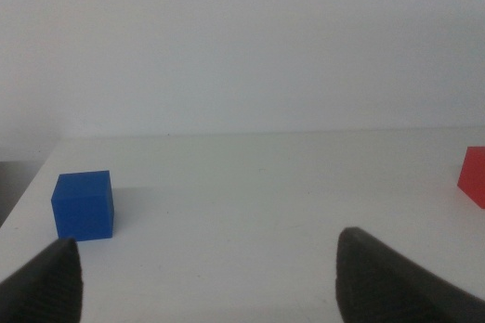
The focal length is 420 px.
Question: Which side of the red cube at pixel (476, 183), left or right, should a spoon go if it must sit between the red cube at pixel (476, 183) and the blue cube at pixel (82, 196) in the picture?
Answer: left

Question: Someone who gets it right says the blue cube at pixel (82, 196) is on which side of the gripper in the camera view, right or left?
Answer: left

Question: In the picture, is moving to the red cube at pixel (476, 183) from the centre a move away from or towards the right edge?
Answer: towards

